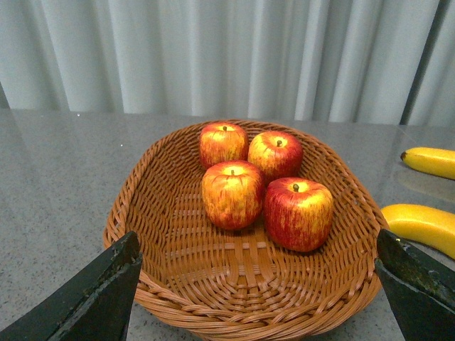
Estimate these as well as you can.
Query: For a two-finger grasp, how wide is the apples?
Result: 65 mm.
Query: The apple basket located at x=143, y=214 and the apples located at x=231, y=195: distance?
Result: 87 mm.
